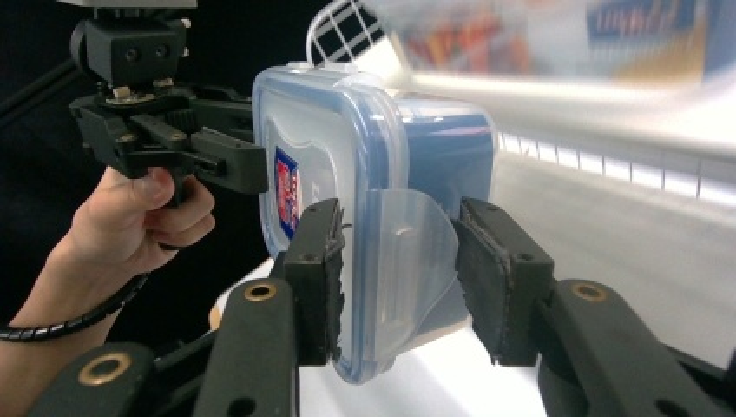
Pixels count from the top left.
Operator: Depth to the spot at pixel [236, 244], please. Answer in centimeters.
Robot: 139.1 cm
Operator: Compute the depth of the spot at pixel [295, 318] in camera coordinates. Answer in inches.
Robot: 2.6 in
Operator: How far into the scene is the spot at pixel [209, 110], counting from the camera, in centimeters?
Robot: 23.3 cm
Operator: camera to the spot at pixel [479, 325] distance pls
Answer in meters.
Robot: 0.086 m
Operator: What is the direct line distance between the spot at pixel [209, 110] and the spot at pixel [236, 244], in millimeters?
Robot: 1235 mm
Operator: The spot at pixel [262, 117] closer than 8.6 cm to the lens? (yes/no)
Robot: no
